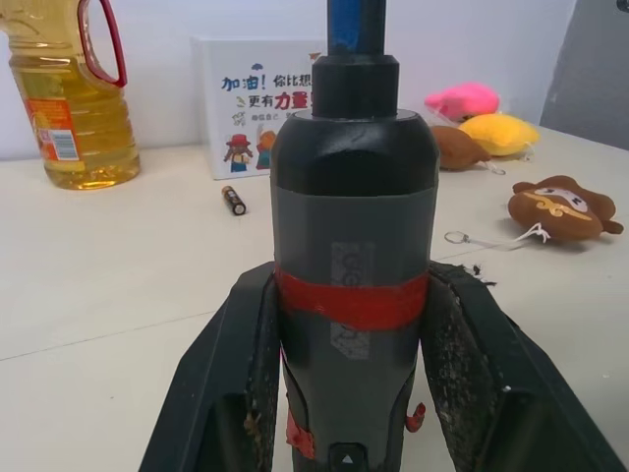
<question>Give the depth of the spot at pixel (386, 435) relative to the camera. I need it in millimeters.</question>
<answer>Maybe 93 millimeters.</answer>
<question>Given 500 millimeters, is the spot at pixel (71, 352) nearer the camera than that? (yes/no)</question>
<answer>Yes</answer>
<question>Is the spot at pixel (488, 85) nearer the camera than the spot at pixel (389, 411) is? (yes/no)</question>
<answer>No</answer>
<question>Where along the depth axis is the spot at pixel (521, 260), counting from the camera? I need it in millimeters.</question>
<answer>That's 321 millimeters.</answer>
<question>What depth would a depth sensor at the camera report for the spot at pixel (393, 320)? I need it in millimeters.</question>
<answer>Around 78 millimeters.</answer>
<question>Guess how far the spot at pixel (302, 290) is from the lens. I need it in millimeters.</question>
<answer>That's 78 millimeters.</answer>
